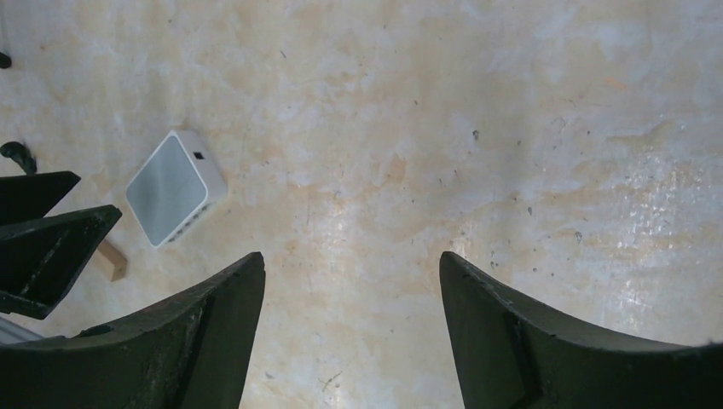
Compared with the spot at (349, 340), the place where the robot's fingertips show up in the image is higher.
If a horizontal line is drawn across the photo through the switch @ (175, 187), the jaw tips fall below it.
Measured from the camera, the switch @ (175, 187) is 32.4 centimeters away.
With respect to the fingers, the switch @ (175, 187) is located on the left.
